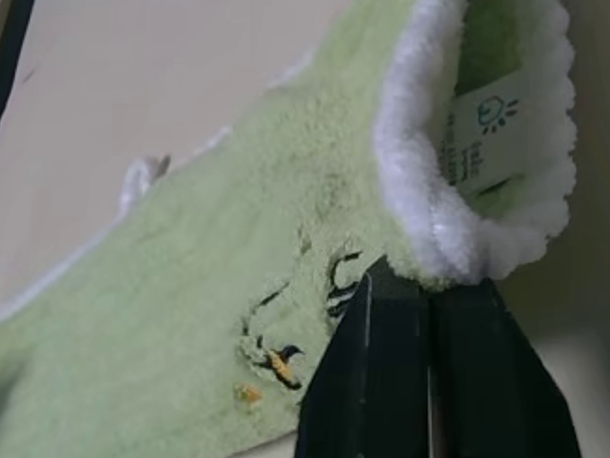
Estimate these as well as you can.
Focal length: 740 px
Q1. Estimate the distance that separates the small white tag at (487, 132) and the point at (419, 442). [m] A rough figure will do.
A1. 0.07 m.

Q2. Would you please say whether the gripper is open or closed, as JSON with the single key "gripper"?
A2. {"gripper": "closed"}

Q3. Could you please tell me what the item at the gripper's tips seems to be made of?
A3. It seems to be made of a soft, fluffy terry-like fabric.

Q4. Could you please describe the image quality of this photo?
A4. The photo is somewhat soft and blurry, with rather dim lighting.

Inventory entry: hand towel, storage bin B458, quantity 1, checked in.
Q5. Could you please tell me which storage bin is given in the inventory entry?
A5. Storage bin B458

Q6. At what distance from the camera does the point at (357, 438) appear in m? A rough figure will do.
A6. 0.08 m.

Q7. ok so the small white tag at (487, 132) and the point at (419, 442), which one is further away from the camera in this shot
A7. The small white tag at (487, 132).

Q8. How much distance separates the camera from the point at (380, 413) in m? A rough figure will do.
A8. 0.08 m.

